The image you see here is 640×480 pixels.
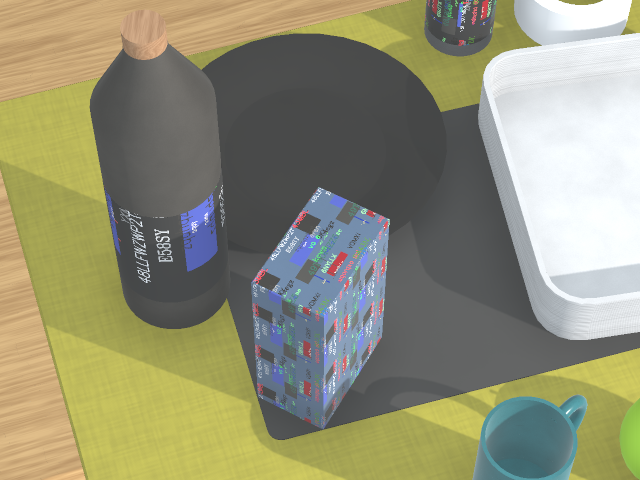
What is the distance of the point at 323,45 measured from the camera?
1.450 metres

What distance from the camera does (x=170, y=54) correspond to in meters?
1.091

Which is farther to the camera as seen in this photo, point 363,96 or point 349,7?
point 349,7

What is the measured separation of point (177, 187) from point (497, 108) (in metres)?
0.386

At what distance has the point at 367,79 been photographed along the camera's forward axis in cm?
143.5

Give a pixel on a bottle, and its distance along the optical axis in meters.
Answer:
[162,177], 1.135 meters

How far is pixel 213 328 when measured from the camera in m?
1.304

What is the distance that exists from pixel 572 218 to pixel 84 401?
1.411 feet

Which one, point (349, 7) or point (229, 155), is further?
point (349, 7)

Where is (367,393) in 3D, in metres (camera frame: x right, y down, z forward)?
(0.037, 0.120, 1.270)

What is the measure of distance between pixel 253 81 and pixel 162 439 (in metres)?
0.353

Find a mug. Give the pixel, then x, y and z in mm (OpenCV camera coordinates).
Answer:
[529, 439], at (155, 148, 1207)

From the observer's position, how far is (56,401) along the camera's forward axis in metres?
2.305

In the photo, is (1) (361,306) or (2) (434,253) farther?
(2) (434,253)

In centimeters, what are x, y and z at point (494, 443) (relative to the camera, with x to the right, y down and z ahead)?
(12.9, 15.0, 120.3)

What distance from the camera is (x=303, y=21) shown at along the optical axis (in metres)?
2.711

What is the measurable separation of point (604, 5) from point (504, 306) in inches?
12.02

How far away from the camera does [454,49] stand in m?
1.459

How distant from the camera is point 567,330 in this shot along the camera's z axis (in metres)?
1.288
